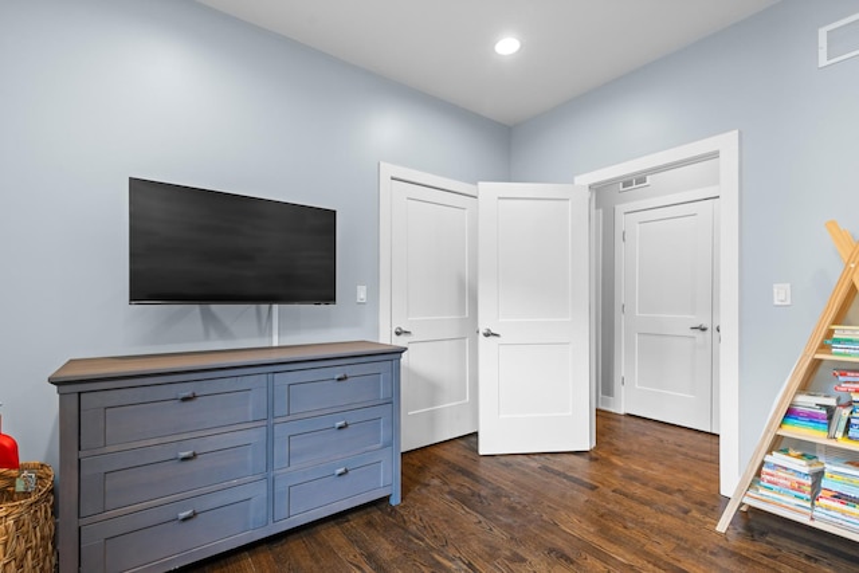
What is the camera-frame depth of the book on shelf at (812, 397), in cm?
195.2
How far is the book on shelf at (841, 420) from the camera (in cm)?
186.0
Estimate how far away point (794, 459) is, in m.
1.970
